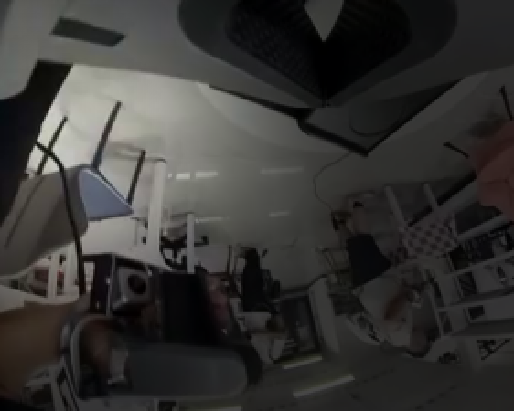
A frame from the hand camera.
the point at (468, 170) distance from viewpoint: 177 cm
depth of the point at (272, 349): 240 cm
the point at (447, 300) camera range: 240 cm
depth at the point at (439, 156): 156 cm
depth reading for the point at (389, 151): 150 cm
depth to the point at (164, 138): 125 cm
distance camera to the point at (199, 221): 213 cm
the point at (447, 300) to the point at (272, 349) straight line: 271 cm
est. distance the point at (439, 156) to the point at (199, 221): 231 cm
